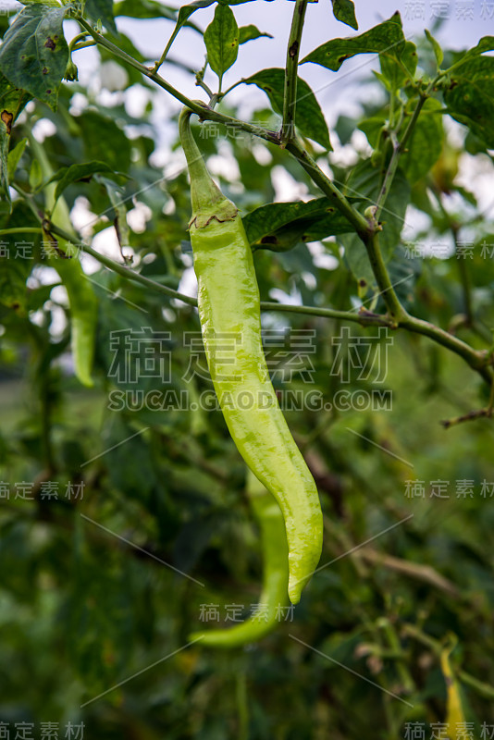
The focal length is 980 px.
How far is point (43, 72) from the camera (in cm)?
28.1
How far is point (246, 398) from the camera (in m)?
0.280
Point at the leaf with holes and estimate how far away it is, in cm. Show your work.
Position in the image: (293, 224)
Edge pixels: (245, 229), (345, 218)
Size in the image = √((345 − 245)² + (229 − 218)²) = 101 px
Physical size ≈ 3.2 cm
Depth = focal length × physical size / size in the image = 980 × 3.2 / 101 = 31.0 cm
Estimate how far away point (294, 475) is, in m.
0.276
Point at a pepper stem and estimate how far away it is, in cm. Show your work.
Position in the image: (202, 180)
Edge pixels: (182, 109), (218, 220)
Size in the image = √((218 − 182)² + (220 − 109)²) = 117 px
Physical size ≈ 3.4 cm
Depth = focal length × physical size / size in the image = 980 × 3.4 / 117 = 28.5 cm
